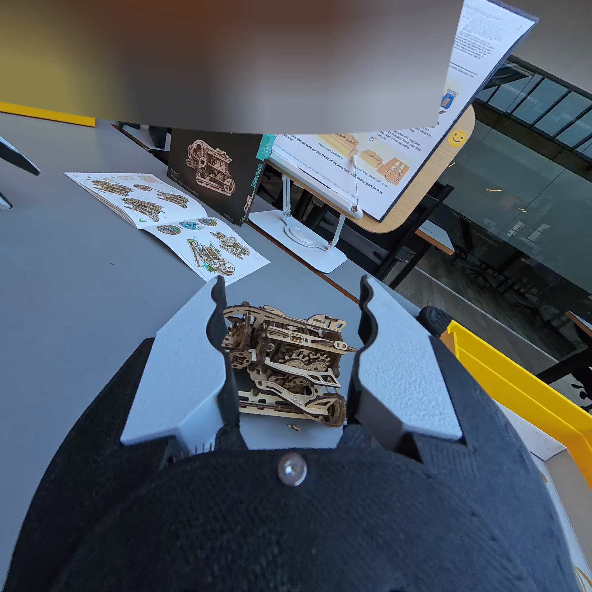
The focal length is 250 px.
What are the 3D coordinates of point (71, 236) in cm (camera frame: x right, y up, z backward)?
(-26.0, 7.0, -28.8)

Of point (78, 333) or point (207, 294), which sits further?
point (78, 333)

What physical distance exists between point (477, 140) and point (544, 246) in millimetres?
1590

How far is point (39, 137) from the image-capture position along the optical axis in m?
0.414

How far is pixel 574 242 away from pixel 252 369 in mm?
4514

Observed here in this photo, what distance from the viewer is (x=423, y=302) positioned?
9.577ft

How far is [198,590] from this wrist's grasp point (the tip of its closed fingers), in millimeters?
130

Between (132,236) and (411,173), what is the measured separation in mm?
429

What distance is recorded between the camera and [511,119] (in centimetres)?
292.0

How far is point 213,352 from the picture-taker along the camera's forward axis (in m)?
0.082

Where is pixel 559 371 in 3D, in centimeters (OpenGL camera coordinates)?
(186.2, -53.3, -175.6)

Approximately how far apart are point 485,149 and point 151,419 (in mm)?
4294

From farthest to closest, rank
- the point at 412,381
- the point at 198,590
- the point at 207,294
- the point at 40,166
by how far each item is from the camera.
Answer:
the point at 40,166 → the point at 207,294 → the point at 412,381 → the point at 198,590

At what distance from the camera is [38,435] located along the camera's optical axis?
0.157 metres

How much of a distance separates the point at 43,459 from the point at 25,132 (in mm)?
533

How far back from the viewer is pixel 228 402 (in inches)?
2.86

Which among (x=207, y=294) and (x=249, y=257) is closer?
(x=207, y=294)

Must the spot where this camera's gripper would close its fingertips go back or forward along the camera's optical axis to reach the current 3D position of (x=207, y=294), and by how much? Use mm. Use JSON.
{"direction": "back", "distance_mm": 41}

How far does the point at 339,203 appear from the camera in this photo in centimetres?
42.0

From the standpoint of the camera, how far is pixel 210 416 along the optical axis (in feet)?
0.221

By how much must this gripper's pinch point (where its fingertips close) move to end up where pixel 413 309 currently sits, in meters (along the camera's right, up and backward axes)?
(0.275, -0.044, -0.423)

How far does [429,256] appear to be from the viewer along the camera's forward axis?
4.639 meters

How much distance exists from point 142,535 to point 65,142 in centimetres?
62.9

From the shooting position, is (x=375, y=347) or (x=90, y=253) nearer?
(x=375, y=347)

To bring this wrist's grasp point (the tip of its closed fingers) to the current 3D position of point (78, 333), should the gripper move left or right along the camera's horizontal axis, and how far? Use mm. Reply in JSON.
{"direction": "left", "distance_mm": 185}

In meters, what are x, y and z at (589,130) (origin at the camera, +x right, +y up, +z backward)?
(3.189, 1.795, -2.700)

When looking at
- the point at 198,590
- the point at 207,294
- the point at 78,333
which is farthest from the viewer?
the point at 78,333
